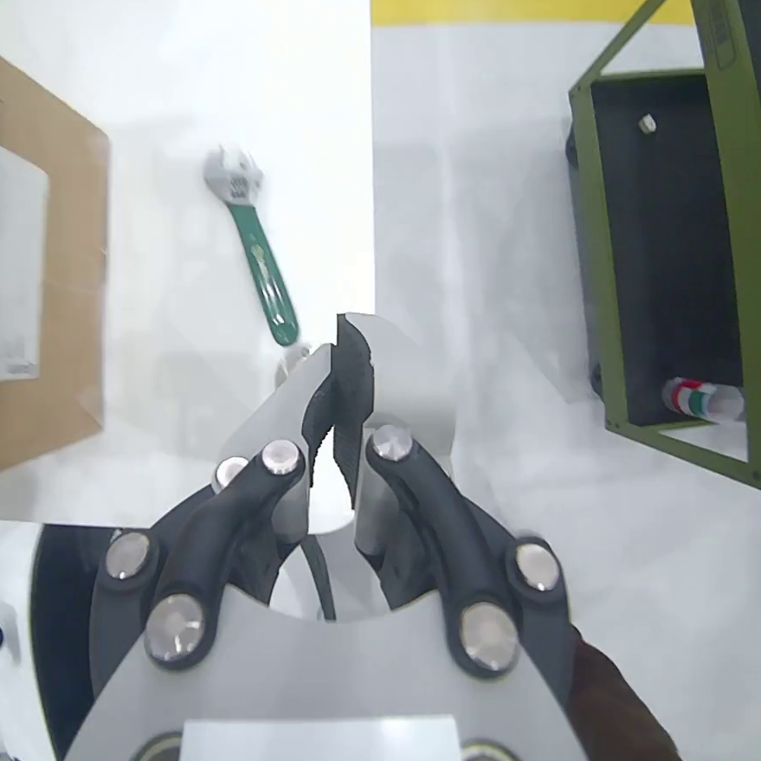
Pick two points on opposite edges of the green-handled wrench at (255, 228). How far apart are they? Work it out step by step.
Physical size ≈ 14.8 cm
Edge pixels: (220, 147), (299, 328)
Size in pixels = sqrt((299 - 220)^2 + (328 - 147)^2) = 197 px
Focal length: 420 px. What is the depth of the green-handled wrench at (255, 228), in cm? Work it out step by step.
Distance = focal length * physical size / size in pixels = 420 * 14.8 / 197 = 31.6 cm
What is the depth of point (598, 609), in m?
0.885
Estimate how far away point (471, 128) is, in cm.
88.4
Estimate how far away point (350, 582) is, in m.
0.885
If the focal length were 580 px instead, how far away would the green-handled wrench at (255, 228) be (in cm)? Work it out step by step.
Distance = focal length * physical size / size in pixels = 580 * 14.8 / 197 = 43.6 cm
